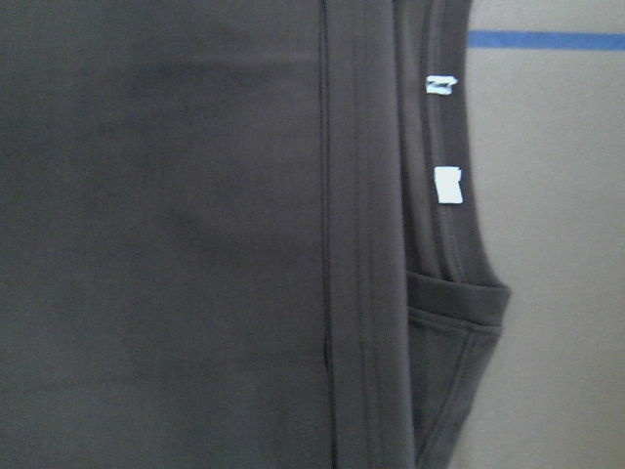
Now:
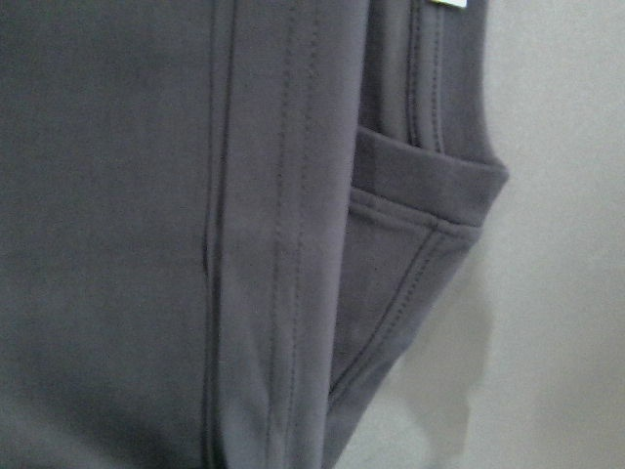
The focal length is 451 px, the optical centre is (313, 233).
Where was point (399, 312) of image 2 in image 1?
[459, 387]
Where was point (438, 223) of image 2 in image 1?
[473, 326]
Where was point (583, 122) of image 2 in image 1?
[555, 254]
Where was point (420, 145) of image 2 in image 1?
[452, 279]
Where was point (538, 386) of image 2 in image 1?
[575, 440]
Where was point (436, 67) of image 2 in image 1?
[452, 236]
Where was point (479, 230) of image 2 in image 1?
[500, 328]
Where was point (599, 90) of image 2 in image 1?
[560, 234]
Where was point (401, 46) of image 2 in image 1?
[430, 228]
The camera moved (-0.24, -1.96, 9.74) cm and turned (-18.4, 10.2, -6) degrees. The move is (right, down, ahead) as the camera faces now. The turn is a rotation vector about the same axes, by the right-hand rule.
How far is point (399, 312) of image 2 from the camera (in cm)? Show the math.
In image 1: (459, 387)
Lens distortion: small
With the camera's turn undone = (459, 387) rotated by (18.4, -10.2, 6) degrees = (360, 243)
Shift in y = 243 - 312 = -69 px
Pixels from centre = 243 - 233 = 10 px
Depth = (focal length * move down - pixels from centre * move ahead) / shift = (451 * (-1.96) - 10 * 9.74) / (-69) = (-883.96 - 97.4) / (-69) = -981.36 / (-69) = 14.2 cm
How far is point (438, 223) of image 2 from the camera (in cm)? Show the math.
In image 1: (473, 326)
Lens distortion: small
With the camera's turn undone = (473, 326) rotated by (18.4, -10.2, 6) degrees = (382, 190)
Shift in x = 382 - 438 = -56 px
Pixels from centre = 382 - 313 = 69 px
Depth = (focal length * move right - pixels from centre * move ahead) / shift = (451 * (-0.24) - 69 * 9.74) / (-56) = (-108.24 - 672.06) / (-56) = -780.3 / (-56) = 13.9 cm
